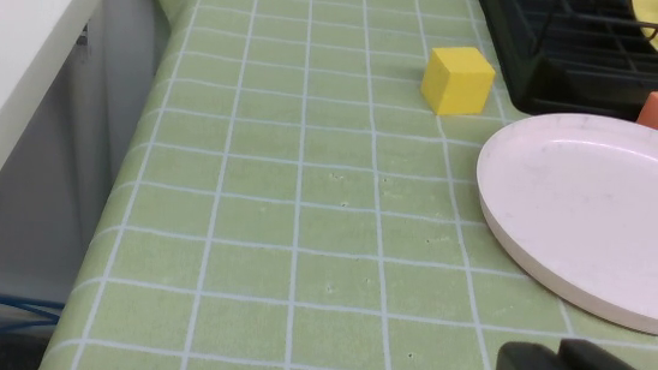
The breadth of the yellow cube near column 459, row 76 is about 0.052 meters.
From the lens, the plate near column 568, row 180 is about 0.488 meters away.
